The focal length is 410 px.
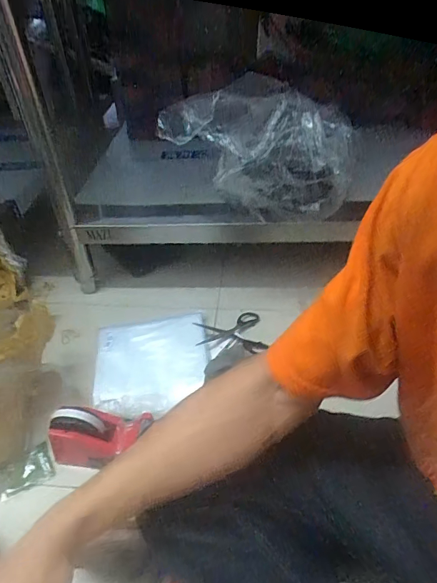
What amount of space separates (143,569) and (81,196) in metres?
0.671

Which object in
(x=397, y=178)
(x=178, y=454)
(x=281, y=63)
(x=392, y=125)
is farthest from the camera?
(x=392, y=125)

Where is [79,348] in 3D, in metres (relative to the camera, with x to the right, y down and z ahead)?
(-0.276, 0.113, 0.817)

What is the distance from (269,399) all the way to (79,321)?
61.2 centimetres

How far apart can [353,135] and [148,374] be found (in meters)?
0.522

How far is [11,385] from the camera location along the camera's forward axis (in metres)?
0.589

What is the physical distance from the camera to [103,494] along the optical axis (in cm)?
36.0

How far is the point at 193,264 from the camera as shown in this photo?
0.883 meters

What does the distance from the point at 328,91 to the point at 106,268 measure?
0.553 metres

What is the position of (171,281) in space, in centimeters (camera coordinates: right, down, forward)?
(-10.4, -2.3, 91.3)

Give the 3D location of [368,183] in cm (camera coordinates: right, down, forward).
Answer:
(26.7, -19.1, 73.0)

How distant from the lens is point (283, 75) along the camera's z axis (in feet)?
1.992

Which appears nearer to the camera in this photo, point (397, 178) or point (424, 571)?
point (397, 178)

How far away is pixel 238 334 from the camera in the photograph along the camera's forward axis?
31.80 inches

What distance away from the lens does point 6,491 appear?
598 mm

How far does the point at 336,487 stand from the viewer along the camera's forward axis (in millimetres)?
450

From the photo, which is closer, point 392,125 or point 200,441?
point 200,441

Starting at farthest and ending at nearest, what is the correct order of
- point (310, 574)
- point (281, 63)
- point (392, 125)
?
point (392, 125) > point (281, 63) > point (310, 574)

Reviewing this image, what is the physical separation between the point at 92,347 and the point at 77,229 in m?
0.236

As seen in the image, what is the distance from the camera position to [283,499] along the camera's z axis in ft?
1.484

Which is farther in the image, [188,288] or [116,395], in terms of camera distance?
[188,288]

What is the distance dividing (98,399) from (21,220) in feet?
1.721

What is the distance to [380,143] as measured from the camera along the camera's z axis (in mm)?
691
